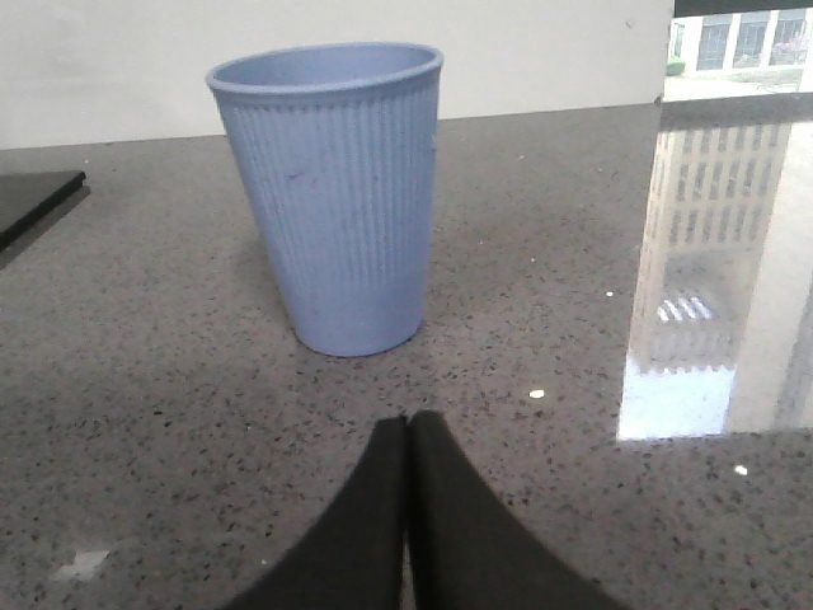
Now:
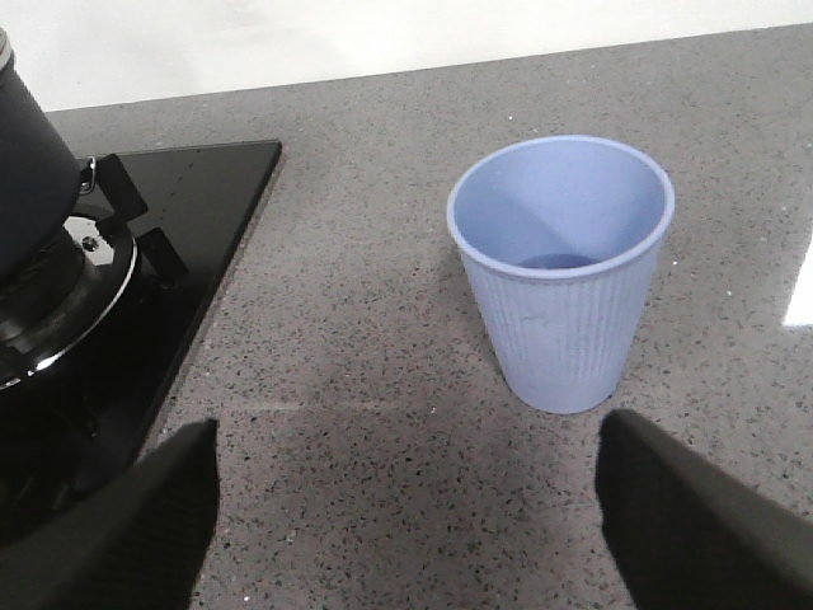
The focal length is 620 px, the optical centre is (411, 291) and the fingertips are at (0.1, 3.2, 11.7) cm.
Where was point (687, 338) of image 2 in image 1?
[492, 292]
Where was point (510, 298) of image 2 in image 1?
[270, 146]
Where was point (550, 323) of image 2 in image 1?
[319, 181]
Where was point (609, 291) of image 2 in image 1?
[377, 130]
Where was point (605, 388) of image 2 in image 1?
[399, 314]
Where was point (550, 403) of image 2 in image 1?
[339, 336]
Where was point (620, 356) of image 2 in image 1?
[410, 262]
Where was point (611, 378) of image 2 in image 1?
[405, 301]
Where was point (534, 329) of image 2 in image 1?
[303, 196]
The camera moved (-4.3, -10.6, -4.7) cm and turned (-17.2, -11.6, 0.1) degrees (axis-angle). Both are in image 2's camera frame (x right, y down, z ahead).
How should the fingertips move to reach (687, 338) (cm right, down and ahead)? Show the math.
Same point in image 1: (492, 292)
Lens distortion: small
Corrected for the turn = (492, 292) rotated by (17.2, 11.6, -0.1) degrees = (633, 94)
Disparity in y = 94 − 338 = -244 px
Pixels from centre = 94 − 291 = -197 px
Depth = (focal length × move down − pixels from centre × move ahead) / disparity = (620 × (-10.6) − (-197) × (-4.7)) / (-244) = (-6572 − 925.9) / (-244) = -7497.9 / (-244) = 30.7 cm
Right of the camera = (x − centre x) × depth / focal length = (687 − 411) × 30.7 / 620 = 13.7 cm
Down from the camera = (y − centre y) × depth / focal length = (338 − 291) × 30.7 / 620 = 2.3 cm
From the fingertips = (right, down, depth) − fingertips = (13.7, 2.3, 30.7) − (0.1, 3.2, 11.7) = (13.6, -0.9, 19.0) cm
Would the fingertips close on that exact spot? no
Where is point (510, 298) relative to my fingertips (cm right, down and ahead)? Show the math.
Same point in image 1: (270, 146)
Lens distortion: small
Corrected for the turn = (270, 146) rotated by (17.2, 11.6, -0.1) degrees = (389, -65)
Disparity in y = -65 − 298 = -363 px
Pixels from centre = -65 − 291 = -356 px
Depth = (focal length × move down − pixels from centre × move ahead) / disparity = (620 × (-10.6) − (-356) × (-4.7)) / (-363) = (-6572 − 1673.2) / (-363) = -8245.2 / (-363) = 22.7 cm
Right of the camera = (x − centre x) × depth / focal length = (510 − 411) × 22.7 / 620 = 3.6 cm
Down from the camera = (y − centre y) × depth / focal length = (298 − 291) × 22.7 / 620 = 0.3 cm
From the fingertips = (right, down, depth) − fingertips = (3.6, 0.3, 22.7) − (0.1, 3.2, 11.7) = (3.5, -2.9, 11.0) cm
Would the fingertips close on that exact spot? no
